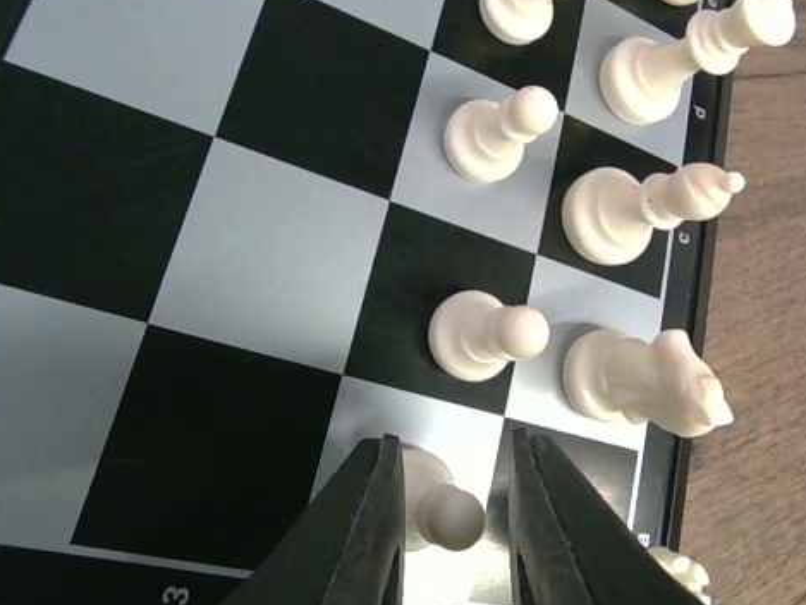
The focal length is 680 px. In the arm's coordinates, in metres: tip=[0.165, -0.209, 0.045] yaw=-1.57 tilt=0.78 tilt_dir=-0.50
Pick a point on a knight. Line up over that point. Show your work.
Knight: at (643, 380)
Spot straight below the gripper: (431, 469)
Gap right in the picture: about 0.035 m
Gap up in the picture: about 0.013 m
Picture right, in the arm's axes = (cos(yaw), sin(yaw)) = (cos(-1.57), sin(-1.57)) = (0.001, -1.000)
Picture up, in the arm's axes = (-sin(yaw), cos(yaw)) = (1.000, 0.001)
Move = gap right * picture right + gap up * picture up = 0.035 * (0.001, -1.000) + 0.013 * (1.000, 0.001) = (0.013, -0.035) m
Target = tip + move = (0.165, -0.209) + (0.013, -0.035) = (0.178, -0.244) m
Distance to move = sqrt(0.013^2 + (-0.035)^2) = 0.037 m
Lined up before moving (within 0.02 m)? 0.037 >= 0.02, so no
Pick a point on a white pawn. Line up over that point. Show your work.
White pawn: at (451, 514)
Spot straight below the gripper: (431, 469)
Gap right in the picture: about 0.001 m
Gap up in the picture: about -0.006 m
Picture right, in the arm's axes = (cos(yaw), sin(yaw)) = (cos(-1.57), sin(-1.57)) = (0.001, -1.000)
Picture up, in the arm's axes = (-sin(yaw), cos(yaw)) = (1.000, 0.001)
Move = gap right * picture right + gap up * picture up = 0.001 * (0.001, -1.000) + (-0.006) * (1.000, 0.001) = (-0.006, -0.001) m
Target = tip + move = (0.165, -0.209) + (-0.006, -0.001) = (0.159, -0.210) m
Distance to move = sqrt((-0.006)^2 + (-0.001)^2) = 0.006 m
Lined up before moving (within 0.02 m)? 0.006 < 0.02, so yes
